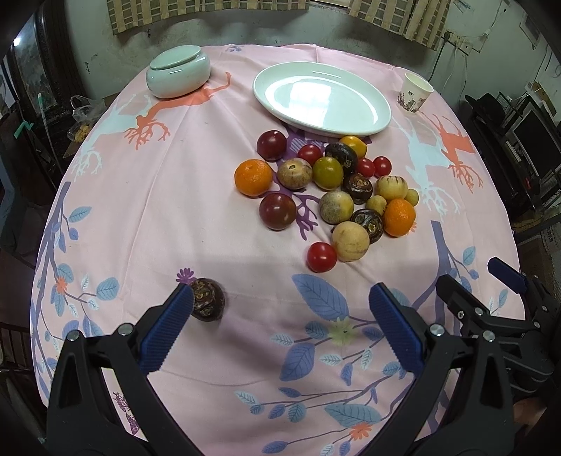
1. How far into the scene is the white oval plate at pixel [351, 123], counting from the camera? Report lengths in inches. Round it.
approx. 13 in
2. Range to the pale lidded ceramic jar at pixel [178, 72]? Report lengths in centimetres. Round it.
approx. 29 cm
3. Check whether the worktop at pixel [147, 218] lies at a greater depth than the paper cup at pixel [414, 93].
no
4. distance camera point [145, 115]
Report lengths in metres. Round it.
approx. 0.31 m
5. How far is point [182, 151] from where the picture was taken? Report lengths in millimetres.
approx. 279 mm
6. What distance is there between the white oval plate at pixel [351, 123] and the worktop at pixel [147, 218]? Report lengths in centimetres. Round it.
approx. 35 cm
